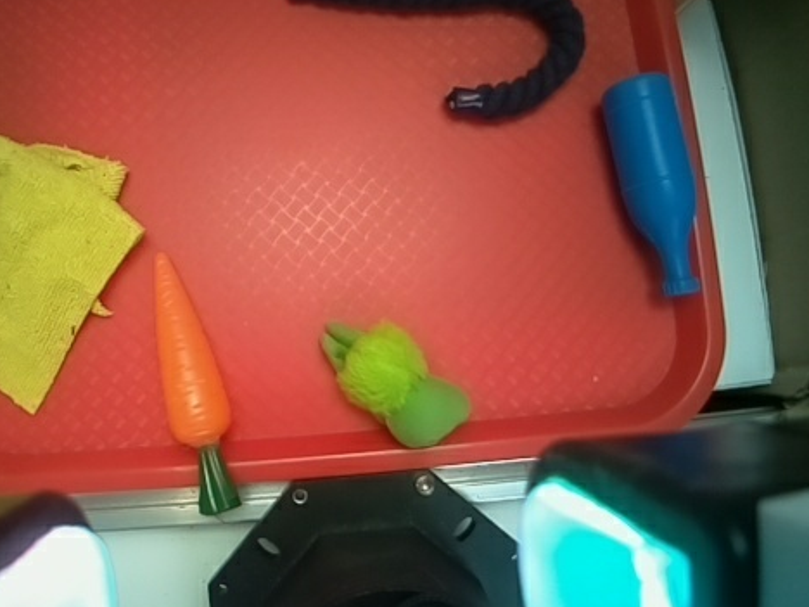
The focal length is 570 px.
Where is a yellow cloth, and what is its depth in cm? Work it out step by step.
Location: (31, 265)
Endpoints: (34, 412), (54, 145)
Span in the image = √((54 - 34)² + (412 - 145)²) = 268 px
Actual span ≈ 13.5 cm
Depth = focal length × actual span / span in the image = 570 × 13.5 / 268 = 28.7 cm
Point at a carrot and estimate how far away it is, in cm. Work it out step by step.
Location: (191, 365)
Endpoints: (168, 258), (218, 513)
Span in the image = √((218 - 168)² + (513 - 258)²) = 260 px
Actual span ≈ 12.4 cm
Depth = focal length × actual span / span in the image = 570 × 12.4 / 260 = 27.2 cm
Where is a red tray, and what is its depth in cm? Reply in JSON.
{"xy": [301, 196], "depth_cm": 29.3}
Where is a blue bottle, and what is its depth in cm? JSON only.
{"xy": [654, 180], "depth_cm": 27.7}
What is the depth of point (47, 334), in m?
0.278
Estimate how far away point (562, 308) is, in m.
0.294
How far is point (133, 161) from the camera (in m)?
0.292
